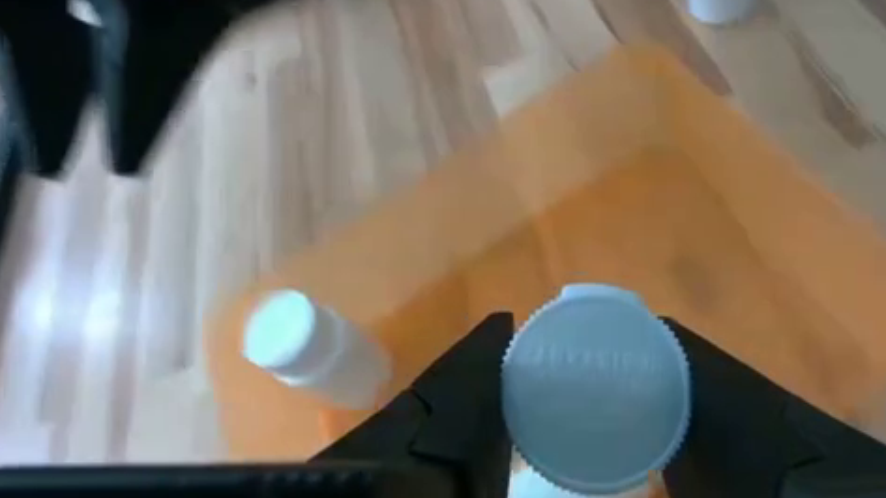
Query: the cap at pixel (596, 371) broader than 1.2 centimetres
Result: yes
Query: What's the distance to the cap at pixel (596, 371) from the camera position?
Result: Its depth is about 3.3 inches.
